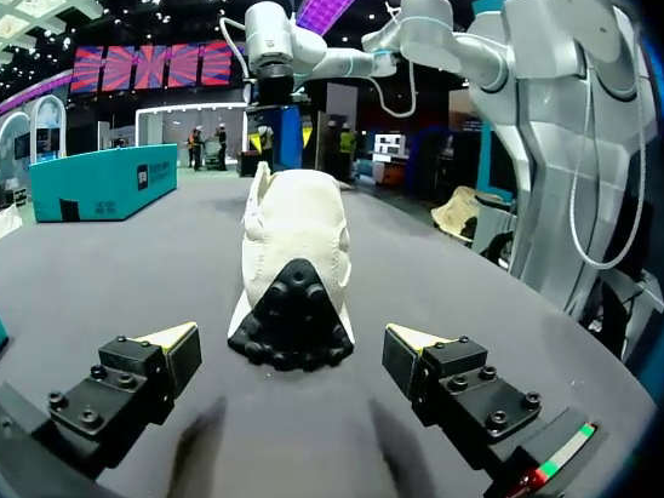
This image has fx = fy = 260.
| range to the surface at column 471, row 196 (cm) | 223 |
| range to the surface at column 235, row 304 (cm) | 22 |
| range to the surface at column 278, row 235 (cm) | 14 |
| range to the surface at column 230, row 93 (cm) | 481 |
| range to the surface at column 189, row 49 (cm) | 365 |
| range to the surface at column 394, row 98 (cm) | 568 |
